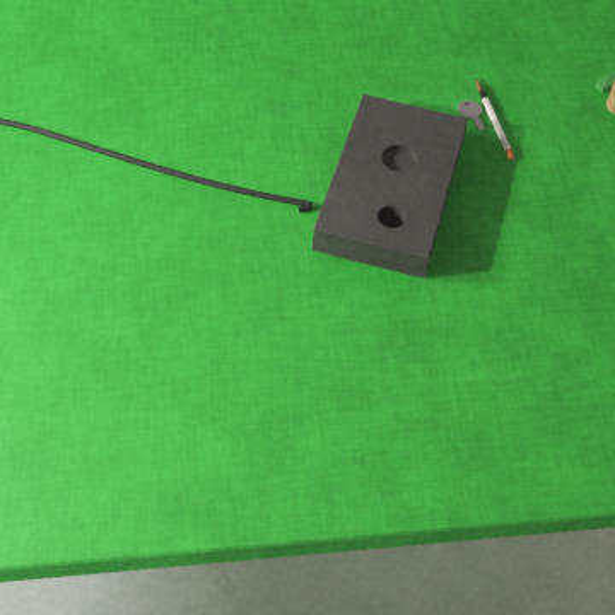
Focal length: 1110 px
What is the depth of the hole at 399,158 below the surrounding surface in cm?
0.8

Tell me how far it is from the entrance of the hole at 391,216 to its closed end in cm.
1.9

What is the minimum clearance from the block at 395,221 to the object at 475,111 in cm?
2.3

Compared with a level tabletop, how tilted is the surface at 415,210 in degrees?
0

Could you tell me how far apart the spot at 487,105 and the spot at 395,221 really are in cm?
20.0

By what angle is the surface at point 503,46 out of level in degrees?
0

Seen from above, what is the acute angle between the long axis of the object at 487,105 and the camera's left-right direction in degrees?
76

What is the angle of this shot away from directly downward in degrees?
34

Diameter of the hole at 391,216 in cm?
2.7

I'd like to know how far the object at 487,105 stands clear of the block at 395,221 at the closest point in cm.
3.7

